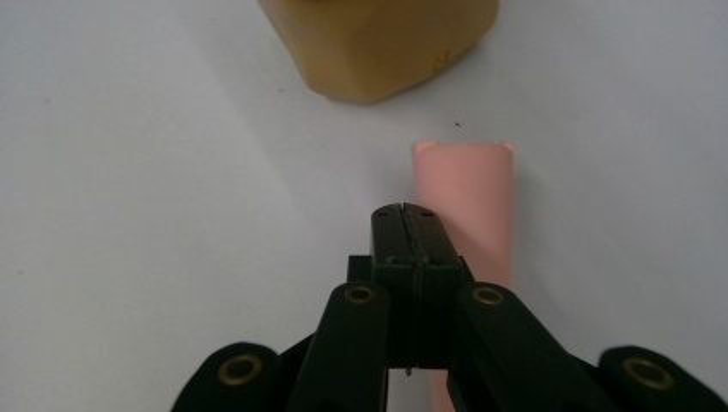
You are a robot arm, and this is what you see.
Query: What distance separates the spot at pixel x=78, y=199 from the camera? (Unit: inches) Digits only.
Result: 6.0
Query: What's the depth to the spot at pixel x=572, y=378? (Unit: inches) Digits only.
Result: 2.0
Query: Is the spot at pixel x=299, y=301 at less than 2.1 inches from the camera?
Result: no
